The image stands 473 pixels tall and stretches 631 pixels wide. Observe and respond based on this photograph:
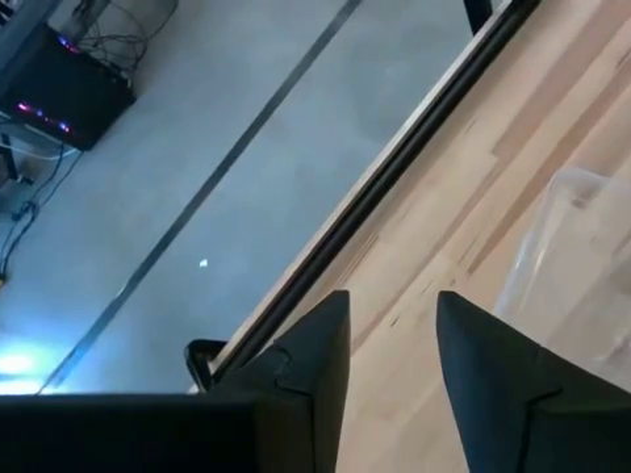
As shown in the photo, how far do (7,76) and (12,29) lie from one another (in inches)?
9.93

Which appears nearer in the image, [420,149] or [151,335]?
[420,149]

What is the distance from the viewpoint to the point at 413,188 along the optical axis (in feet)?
1.58

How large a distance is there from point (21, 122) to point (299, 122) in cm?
172.4

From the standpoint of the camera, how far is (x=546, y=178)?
0.40 meters

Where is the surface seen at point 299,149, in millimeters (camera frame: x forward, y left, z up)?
(1843, 66, 374)

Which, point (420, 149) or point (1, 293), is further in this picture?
point (1, 293)

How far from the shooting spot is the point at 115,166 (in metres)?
2.59

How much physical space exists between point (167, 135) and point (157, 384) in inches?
51.10

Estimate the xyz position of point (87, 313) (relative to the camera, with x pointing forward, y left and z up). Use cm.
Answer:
(227.9, 115.2, -39.2)

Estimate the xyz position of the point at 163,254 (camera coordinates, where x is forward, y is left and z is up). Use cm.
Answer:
(210.1, 71.4, -8.5)

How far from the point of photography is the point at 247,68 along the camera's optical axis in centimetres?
222.1

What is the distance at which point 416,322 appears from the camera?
1.414 feet

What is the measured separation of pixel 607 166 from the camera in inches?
14.77

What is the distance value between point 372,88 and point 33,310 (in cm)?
225.3

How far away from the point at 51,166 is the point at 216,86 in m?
1.45

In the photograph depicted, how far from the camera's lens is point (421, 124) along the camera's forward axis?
0.48 m

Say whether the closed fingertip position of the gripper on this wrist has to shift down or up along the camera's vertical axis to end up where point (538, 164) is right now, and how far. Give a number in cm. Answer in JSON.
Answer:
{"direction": "up", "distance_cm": 9.3}

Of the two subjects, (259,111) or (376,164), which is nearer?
(376,164)

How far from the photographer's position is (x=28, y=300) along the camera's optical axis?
2.64 m

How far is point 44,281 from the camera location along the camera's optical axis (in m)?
2.60

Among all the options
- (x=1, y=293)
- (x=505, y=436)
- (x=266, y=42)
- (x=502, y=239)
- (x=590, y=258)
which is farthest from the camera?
(x=1, y=293)

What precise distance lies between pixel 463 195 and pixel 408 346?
0.17 m

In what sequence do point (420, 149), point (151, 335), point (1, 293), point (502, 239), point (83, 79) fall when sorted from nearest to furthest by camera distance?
point (502, 239), point (420, 149), point (151, 335), point (83, 79), point (1, 293)

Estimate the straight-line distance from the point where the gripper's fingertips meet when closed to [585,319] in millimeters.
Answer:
327

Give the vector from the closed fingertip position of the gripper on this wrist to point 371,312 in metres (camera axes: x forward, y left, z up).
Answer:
(0.355, -0.040, -0.063)

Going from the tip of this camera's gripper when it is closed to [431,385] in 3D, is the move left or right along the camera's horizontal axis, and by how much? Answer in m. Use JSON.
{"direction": "right", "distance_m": 0.092}
